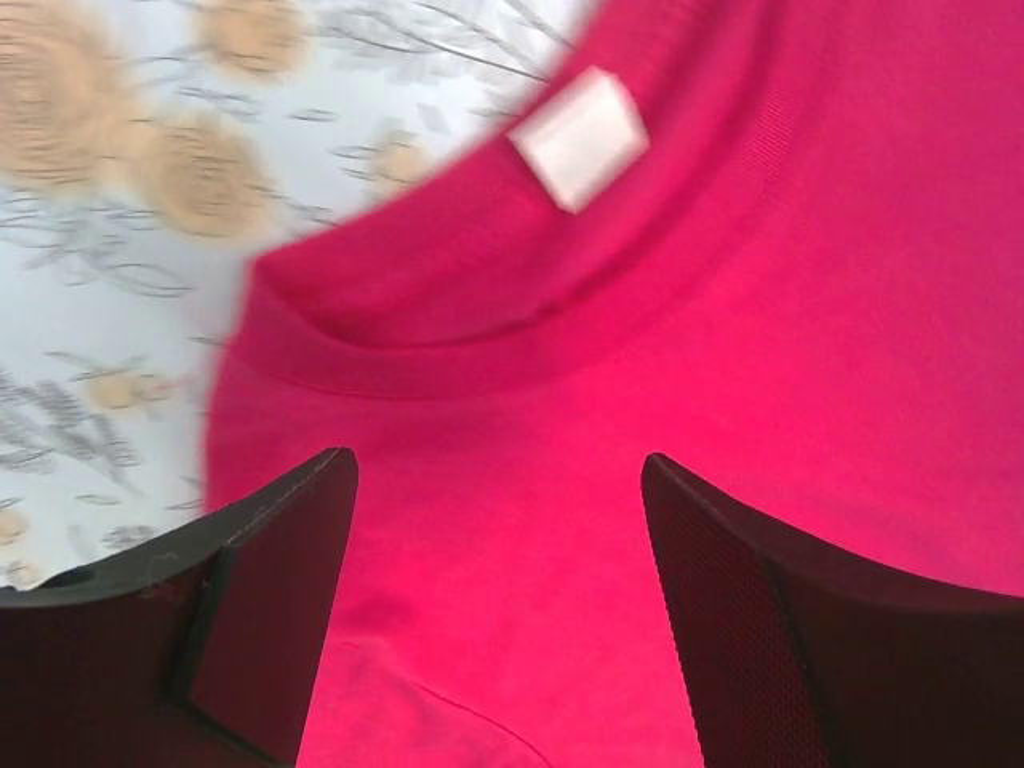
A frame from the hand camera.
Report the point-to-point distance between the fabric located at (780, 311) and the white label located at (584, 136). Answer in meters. Roughly 0.081 m.
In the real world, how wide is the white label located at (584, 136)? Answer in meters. Roughly 0.032 m.
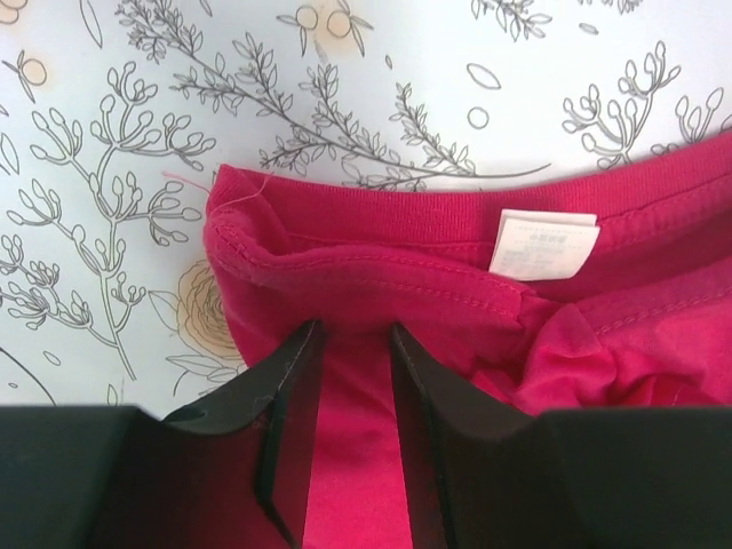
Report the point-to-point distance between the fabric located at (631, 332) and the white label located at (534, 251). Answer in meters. Roughly 0.035 m.
